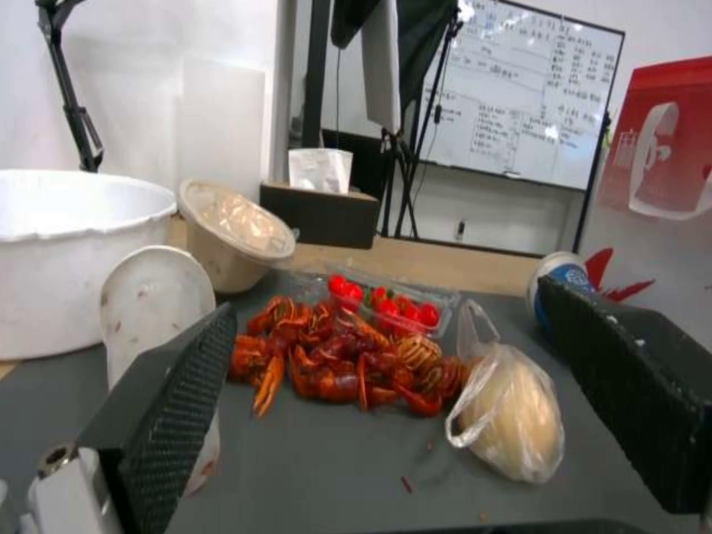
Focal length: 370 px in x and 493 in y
nearer item, the point at (293, 337) vs the point at (326, 466) = point at (326, 466)
nearest pick (the point at (85, 485), the point at (66, 369)) = point at (85, 485)
the point at (388, 264) distance from lens (inches) = 27
the point at (269, 43) depth from viewpoint (inches) = 28
the point at (512, 29) camera range (inches) = 98
